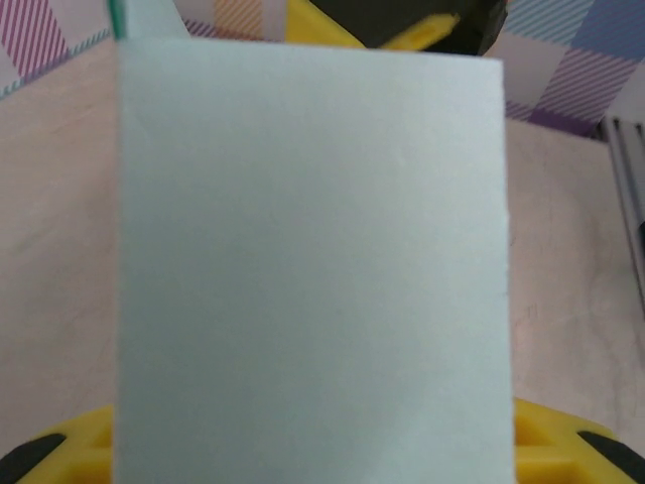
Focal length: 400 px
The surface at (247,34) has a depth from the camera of 649 mm.
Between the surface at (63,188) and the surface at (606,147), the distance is 632 mm.
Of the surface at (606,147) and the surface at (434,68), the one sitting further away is the surface at (606,147).
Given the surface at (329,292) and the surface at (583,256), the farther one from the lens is the surface at (583,256).
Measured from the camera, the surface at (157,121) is 45 mm away.
